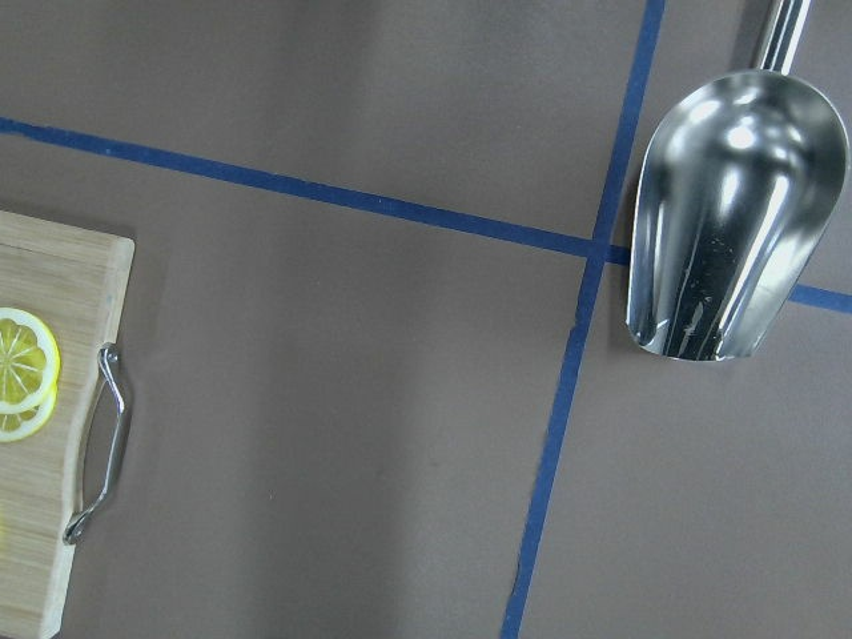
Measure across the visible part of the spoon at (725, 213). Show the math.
Real size ≈ 17.2 cm
Edge pixels: (665, 355), (794, 52)
Apparent size = √((794 − 665)² + (355 − 52)²) = 329 px
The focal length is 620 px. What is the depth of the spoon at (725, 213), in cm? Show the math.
Distance from the camera = focal length × real size ÷ apparent size = 620 × 17.2 ÷ 329 = 32.4 cm
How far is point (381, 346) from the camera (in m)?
0.354
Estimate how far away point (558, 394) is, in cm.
34.9
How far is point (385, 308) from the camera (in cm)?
35.3
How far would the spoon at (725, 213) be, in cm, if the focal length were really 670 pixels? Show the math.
Distance from the camera = focal length × real size ÷ apparent size = 670 × 17.2 ÷ 329 = 35.0 cm
